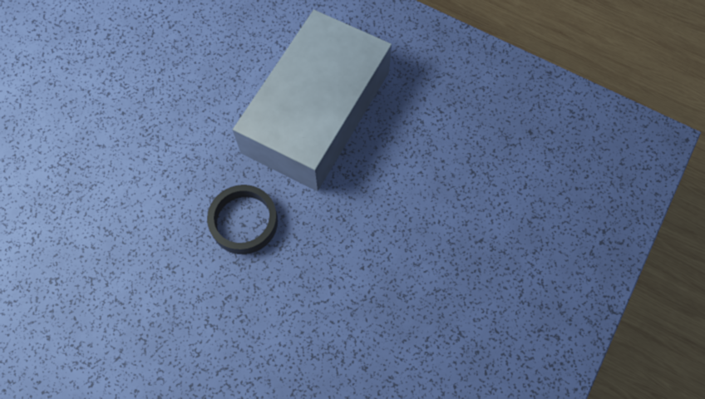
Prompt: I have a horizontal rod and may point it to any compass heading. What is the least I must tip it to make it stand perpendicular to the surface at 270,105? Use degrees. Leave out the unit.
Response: 90

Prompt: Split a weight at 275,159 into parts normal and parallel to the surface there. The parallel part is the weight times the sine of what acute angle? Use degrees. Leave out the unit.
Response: 90

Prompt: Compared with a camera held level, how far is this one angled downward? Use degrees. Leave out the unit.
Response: 68

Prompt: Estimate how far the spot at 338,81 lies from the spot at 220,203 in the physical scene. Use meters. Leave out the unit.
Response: 0.24

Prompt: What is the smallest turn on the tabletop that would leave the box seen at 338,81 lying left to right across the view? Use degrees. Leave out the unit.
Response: 62

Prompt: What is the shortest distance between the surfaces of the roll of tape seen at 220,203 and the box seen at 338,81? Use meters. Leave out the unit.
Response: 0.04

